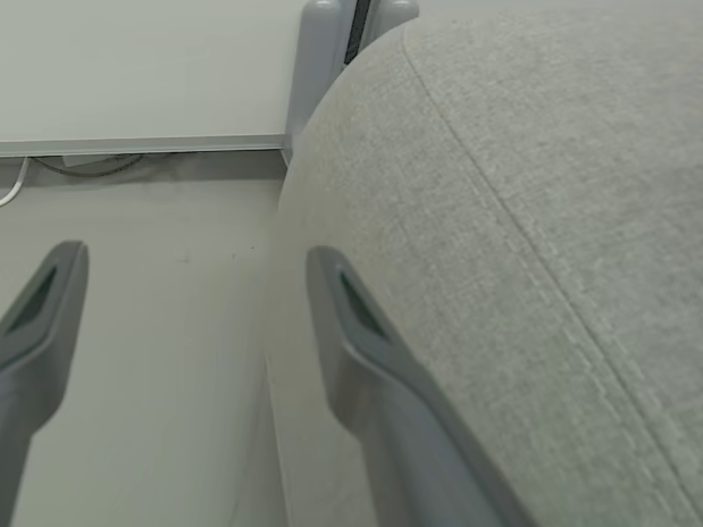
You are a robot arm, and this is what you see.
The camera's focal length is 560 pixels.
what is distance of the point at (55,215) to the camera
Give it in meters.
0.591
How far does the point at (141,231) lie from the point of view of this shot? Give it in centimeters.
60.4
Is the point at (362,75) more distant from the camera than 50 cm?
nope
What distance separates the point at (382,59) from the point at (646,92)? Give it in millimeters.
114
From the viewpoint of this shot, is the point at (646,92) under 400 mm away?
yep
